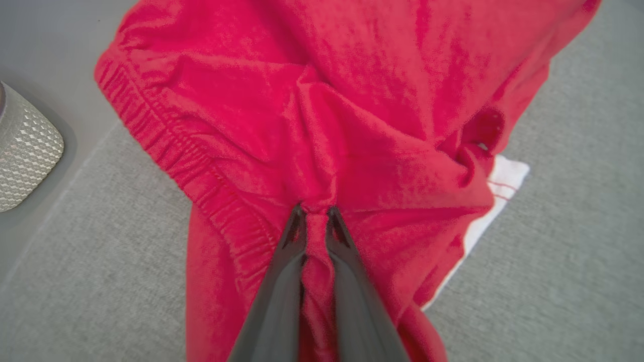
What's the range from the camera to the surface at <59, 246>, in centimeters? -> Maybe 9.7 cm.
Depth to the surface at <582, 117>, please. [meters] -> 0.121 m, roughly.
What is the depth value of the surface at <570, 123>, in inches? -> That's 4.7 in.
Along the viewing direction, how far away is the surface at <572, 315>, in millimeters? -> Its depth is about 95 mm.
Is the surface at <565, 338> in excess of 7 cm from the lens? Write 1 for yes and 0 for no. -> 1
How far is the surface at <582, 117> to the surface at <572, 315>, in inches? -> Just about 3.9 in.
